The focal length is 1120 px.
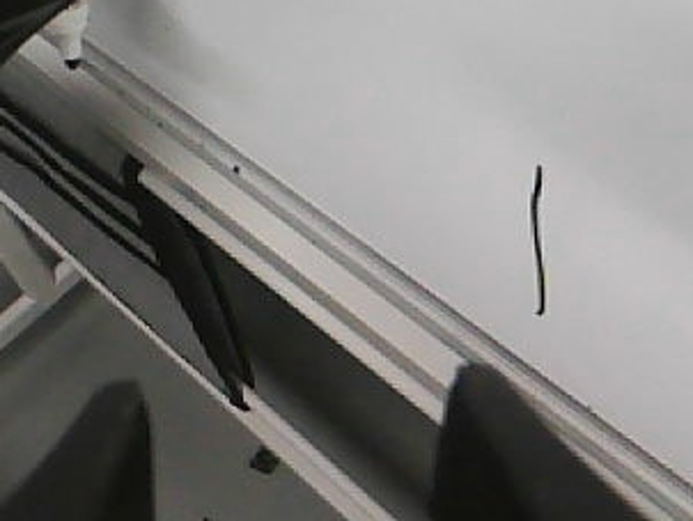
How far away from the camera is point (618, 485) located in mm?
346

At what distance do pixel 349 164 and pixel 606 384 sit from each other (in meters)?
0.097

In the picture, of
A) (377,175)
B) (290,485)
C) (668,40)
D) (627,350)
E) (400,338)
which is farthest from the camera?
(290,485)

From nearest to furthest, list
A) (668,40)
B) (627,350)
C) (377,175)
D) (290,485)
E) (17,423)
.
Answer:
(668,40)
(627,350)
(377,175)
(290,485)
(17,423)

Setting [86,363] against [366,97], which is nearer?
[366,97]

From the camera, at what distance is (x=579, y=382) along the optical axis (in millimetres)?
333

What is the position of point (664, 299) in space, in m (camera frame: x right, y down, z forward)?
(0.074, 0.009, 0.267)

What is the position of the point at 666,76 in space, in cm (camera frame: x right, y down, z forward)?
(6.0, -3.4, 21.0)

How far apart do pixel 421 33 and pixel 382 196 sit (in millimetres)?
88

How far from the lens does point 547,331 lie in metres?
0.324

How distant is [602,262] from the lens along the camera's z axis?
10.80 inches

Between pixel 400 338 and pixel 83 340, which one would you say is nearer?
pixel 400 338

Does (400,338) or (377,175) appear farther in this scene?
(400,338)

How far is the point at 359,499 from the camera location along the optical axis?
0.742m

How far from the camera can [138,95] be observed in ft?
1.449

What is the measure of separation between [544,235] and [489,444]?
0.188m

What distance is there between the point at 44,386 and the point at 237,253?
3.070 feet

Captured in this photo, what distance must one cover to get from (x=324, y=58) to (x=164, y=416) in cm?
108.6

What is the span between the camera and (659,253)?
0.254 m

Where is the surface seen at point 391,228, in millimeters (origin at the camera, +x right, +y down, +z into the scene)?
(14, -10, 353)

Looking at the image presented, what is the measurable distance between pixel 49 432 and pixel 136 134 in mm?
940

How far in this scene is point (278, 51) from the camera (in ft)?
1.053

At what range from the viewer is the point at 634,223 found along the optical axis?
0.252 metres
